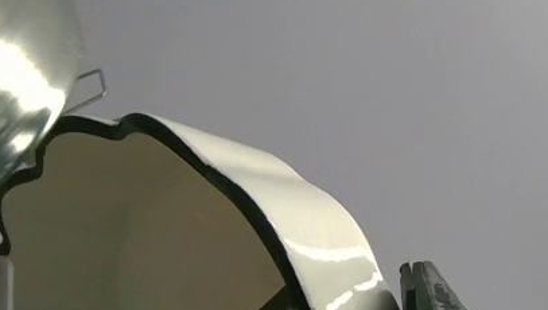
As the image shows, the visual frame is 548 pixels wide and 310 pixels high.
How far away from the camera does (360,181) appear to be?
2.016 feet

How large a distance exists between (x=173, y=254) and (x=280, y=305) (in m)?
0.08

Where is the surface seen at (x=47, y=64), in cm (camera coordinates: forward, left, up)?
(7.5, 2.6, 1.1)

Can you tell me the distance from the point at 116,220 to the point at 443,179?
52.4cm

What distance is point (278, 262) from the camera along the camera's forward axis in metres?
0.12

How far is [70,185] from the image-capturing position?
18.6 centimetres

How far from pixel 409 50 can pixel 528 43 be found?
0.475 ft

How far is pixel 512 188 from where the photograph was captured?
70.4 centimetres

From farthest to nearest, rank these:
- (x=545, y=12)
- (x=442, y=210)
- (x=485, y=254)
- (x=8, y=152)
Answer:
(x=485, y=254)
(x=442, y=210)
(x=545, y=12)
(x=8, y=152)

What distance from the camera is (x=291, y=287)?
11.5cm

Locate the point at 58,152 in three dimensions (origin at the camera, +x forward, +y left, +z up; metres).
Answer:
(0.179, 0.059, 0.000)

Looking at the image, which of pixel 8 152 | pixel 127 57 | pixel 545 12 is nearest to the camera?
pixel 8 152

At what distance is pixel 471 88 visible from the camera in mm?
588

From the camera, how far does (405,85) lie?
561 millimetres

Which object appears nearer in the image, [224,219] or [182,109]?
[224,219]

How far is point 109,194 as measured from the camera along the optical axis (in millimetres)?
188

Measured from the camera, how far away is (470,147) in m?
0.64

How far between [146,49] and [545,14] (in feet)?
1.27

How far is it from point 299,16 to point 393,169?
21.3cm

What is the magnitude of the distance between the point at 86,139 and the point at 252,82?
34.7 centimetres

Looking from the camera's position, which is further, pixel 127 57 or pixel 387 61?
pixel 387 61

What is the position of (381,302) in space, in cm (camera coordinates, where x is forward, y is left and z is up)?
(13.4, -2.6, -3.5)

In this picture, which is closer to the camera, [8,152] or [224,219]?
[8,152]
